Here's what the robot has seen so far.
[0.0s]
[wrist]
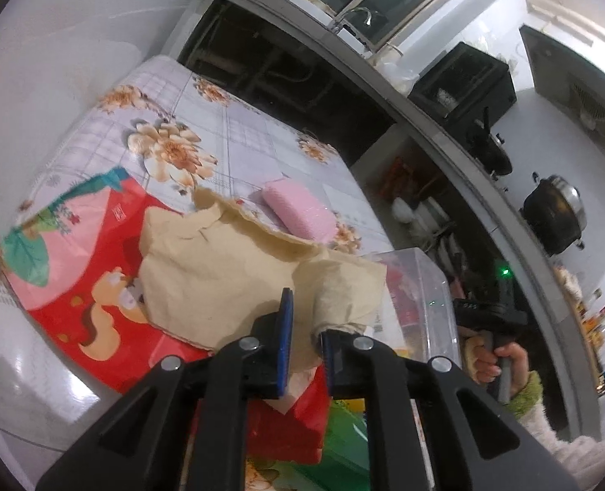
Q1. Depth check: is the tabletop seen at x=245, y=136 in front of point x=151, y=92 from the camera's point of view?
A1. no

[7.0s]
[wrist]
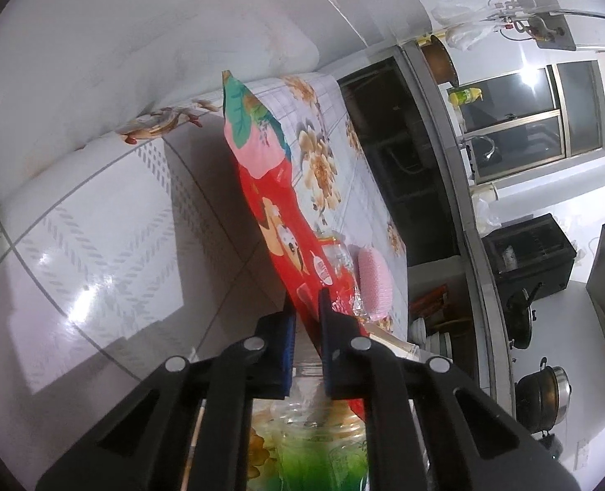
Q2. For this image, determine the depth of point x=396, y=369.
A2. 6.4 cm

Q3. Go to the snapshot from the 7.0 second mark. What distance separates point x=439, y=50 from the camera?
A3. 69.6 cm

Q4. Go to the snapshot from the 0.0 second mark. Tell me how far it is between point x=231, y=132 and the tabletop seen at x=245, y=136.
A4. 3.1 cm

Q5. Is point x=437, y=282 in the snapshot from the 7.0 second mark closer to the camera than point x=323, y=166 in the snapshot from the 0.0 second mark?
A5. no

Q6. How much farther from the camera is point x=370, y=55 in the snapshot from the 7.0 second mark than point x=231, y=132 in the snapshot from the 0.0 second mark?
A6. 37.8 cm

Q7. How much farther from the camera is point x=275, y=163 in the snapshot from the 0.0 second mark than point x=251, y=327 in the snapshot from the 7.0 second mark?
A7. 25.2 cm

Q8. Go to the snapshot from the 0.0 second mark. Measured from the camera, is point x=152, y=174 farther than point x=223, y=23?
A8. no

